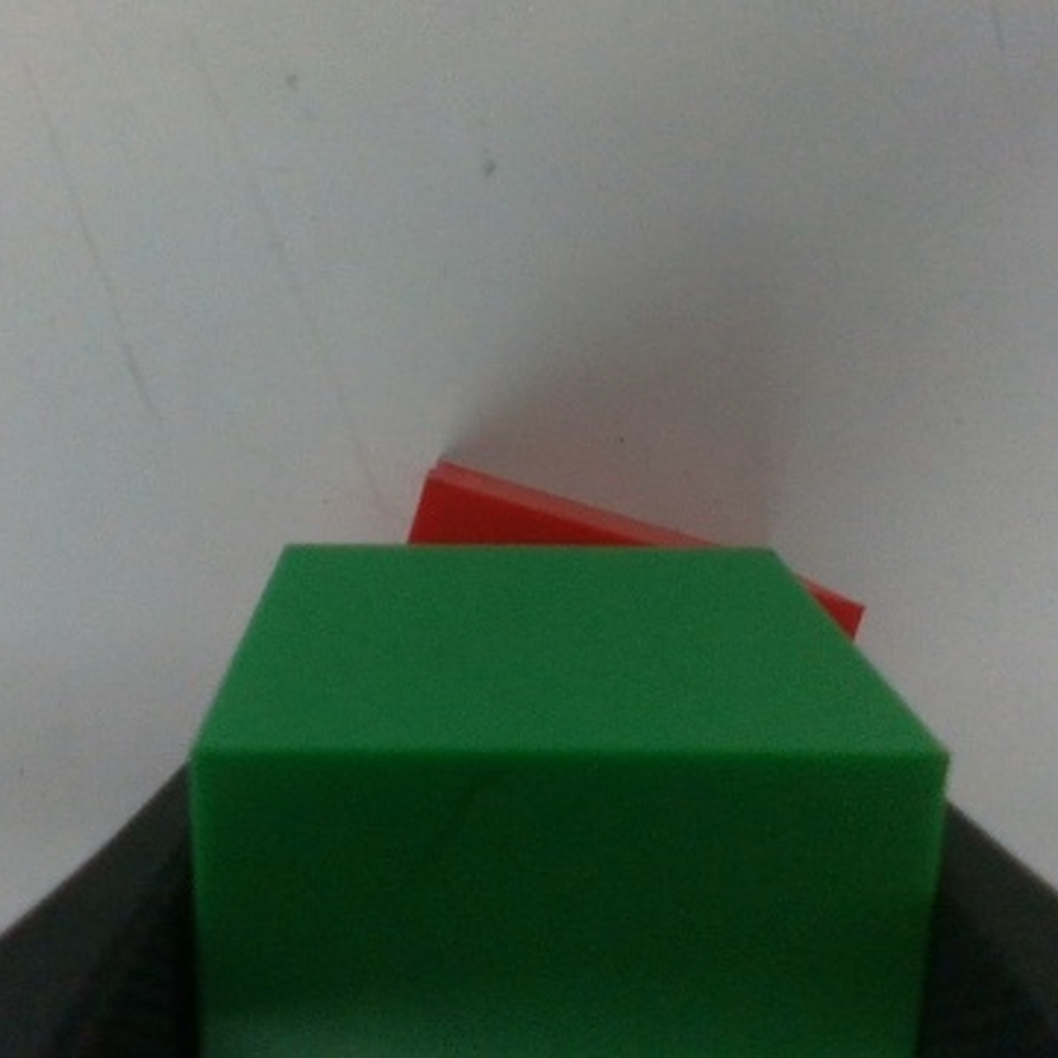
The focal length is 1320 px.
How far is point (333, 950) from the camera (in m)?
0.094
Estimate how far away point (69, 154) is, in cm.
18.2
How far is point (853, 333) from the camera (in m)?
0.184
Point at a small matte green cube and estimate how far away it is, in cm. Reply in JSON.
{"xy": [568, 777], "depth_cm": 9.2}
